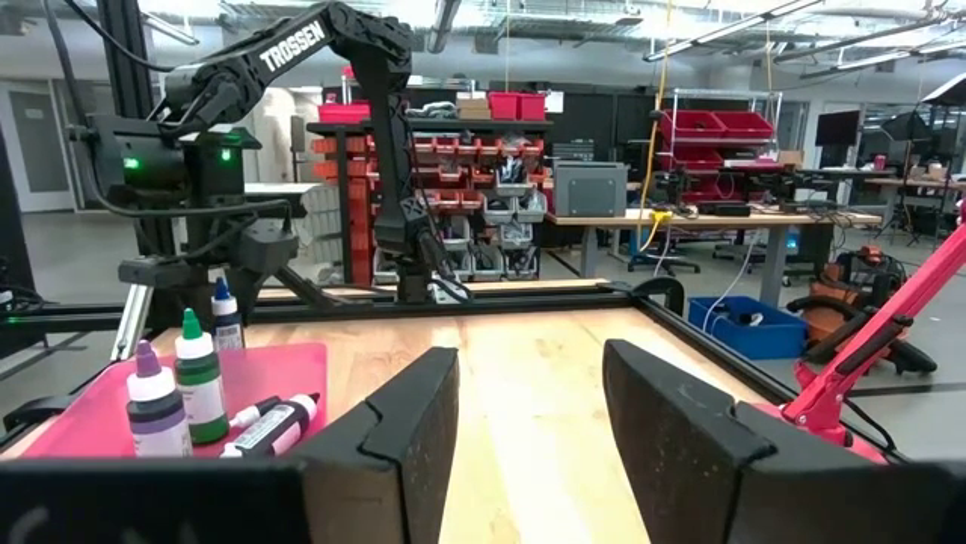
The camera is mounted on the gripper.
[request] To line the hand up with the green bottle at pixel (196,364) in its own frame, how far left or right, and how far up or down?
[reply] In the gripper's own frame, pointing the fingers straight at the green bottle at pixel (196,364) calls for a shift of 25.5 cm to the left and 16.0 cm down.
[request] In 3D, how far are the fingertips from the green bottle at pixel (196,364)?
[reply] The distance from the fingertips to the green bottle at pixel (196,364) is 39.8 cm.
